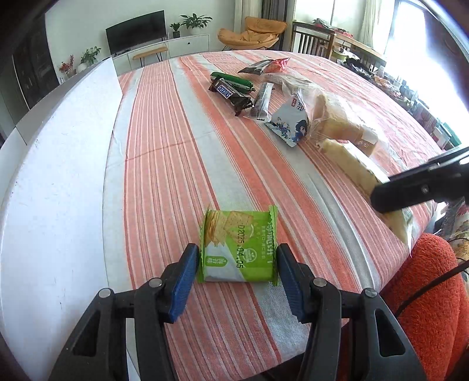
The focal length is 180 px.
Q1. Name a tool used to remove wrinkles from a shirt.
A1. A clothes iron

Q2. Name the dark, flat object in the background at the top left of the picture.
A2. A television

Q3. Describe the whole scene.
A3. A gripper's dark fingers reach toward a small green and gold item on a table covered with a striped cloth. More small items lie farther along the table, and another dark gripper comes in from the right. A living area with furniture and plants is in the background.

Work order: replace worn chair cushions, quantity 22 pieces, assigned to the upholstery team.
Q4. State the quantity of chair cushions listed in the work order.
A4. The work order lists 22 pieces.

Q5. Set the gripper width for the green cracker pack at pixel 239,244: how wide is it? Use a full sentence.
A5. The green cracker pack at pixel 239,244 has a width of 50 mm.

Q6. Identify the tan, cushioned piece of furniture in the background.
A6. It is an armchair.

